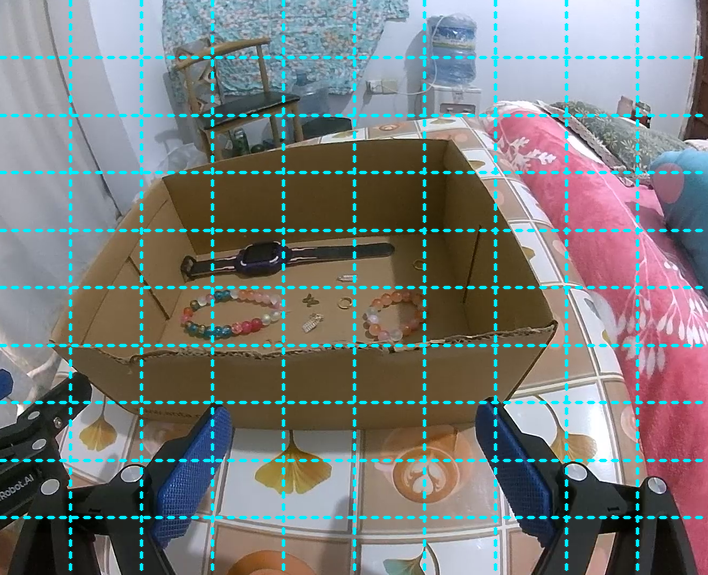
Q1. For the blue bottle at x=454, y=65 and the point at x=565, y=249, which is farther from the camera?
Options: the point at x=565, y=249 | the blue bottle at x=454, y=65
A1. the blue bottle at x=454, y=65

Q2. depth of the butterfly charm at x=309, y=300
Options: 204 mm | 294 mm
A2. 294 mm

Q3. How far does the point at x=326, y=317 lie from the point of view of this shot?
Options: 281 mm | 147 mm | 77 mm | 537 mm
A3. 281 mm

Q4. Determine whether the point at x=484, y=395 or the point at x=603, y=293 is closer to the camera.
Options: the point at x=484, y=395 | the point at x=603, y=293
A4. the point at x=484, y=395

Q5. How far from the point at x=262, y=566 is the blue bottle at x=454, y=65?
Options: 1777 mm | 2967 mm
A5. 1777 mm

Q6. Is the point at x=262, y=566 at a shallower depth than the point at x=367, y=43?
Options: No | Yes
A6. Yes

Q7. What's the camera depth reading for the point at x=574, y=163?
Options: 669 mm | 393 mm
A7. 393 mm

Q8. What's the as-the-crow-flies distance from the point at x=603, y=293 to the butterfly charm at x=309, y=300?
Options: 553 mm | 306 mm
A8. 306 mm

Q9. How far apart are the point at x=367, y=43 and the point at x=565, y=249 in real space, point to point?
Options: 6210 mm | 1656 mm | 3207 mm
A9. 1656 mm

